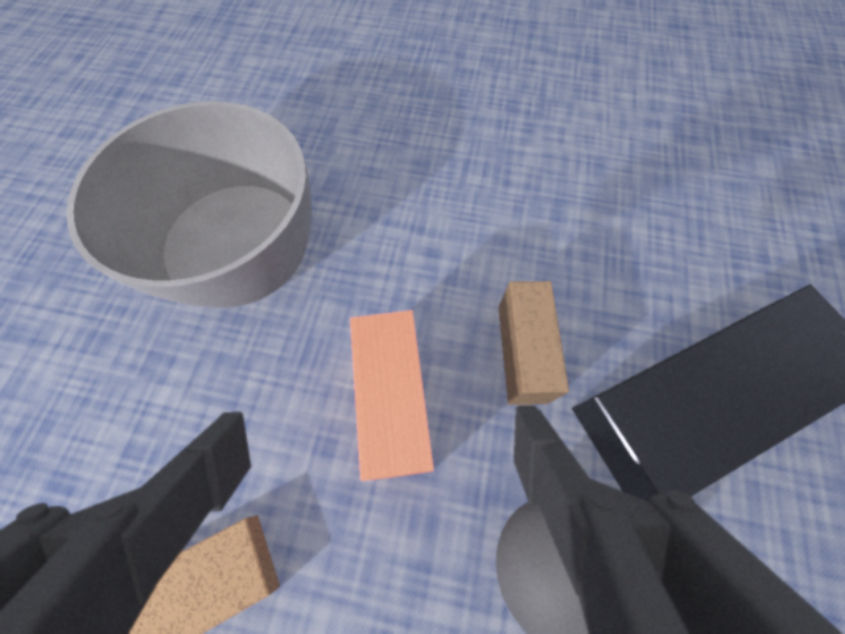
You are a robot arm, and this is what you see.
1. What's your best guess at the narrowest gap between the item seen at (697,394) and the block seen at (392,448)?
8 centimetres.
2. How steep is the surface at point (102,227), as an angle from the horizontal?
80 degrees.
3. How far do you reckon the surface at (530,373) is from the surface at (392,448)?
8 centimetres.
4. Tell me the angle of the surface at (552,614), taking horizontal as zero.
36 degrees.
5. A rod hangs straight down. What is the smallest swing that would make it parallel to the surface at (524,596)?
38 degrees.
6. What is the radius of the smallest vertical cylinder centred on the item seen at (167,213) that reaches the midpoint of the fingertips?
17 centimetres.
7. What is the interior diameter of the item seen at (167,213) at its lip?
12 centimetres.
